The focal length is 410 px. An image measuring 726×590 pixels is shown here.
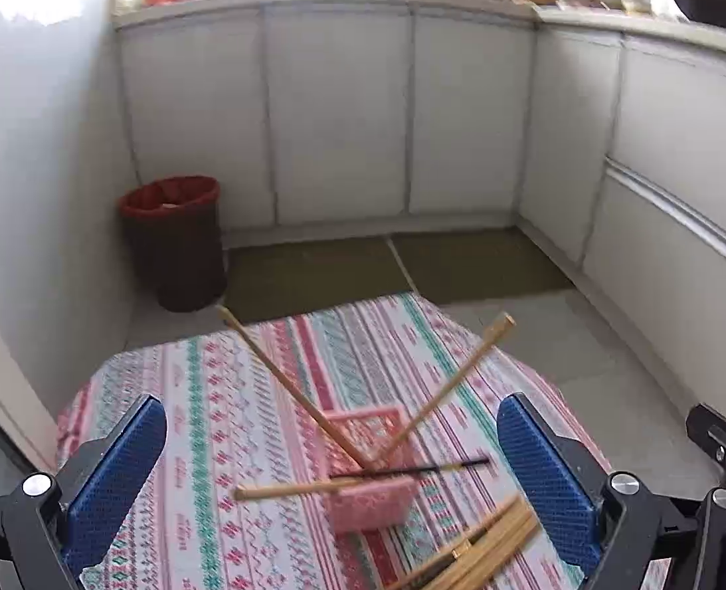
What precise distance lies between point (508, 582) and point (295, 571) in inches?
7.41

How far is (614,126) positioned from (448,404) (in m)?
0.801

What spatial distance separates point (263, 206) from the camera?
3.832ft

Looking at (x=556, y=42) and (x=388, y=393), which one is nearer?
(x=388, y=393)

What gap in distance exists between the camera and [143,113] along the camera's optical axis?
0.922 meters

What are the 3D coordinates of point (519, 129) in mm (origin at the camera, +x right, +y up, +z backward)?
(505, 518, -1160)

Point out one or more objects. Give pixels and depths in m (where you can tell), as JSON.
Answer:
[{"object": "red-rimmed bin", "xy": [177, 239], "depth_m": 0.877}, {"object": "patterned cloth", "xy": [214, 516], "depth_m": 0.330}, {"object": "small pink basket", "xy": [375, 490], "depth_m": 0.271}, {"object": "wok", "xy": [719, 8]}]

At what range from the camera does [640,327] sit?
0.809m

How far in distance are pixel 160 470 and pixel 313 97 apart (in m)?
0.966

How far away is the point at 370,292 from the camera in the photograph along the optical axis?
1.086 metres

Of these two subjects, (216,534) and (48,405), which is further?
(48,405)

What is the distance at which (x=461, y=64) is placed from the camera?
1015 millimetres

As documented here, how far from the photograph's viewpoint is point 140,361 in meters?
0.491

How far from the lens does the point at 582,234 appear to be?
1000 millimetres

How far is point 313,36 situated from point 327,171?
0.395m

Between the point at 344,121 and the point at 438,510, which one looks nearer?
the point at 438,510

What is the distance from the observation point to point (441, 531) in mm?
328

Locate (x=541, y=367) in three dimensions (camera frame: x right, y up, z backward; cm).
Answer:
(40.4, -16.4, -85.6)
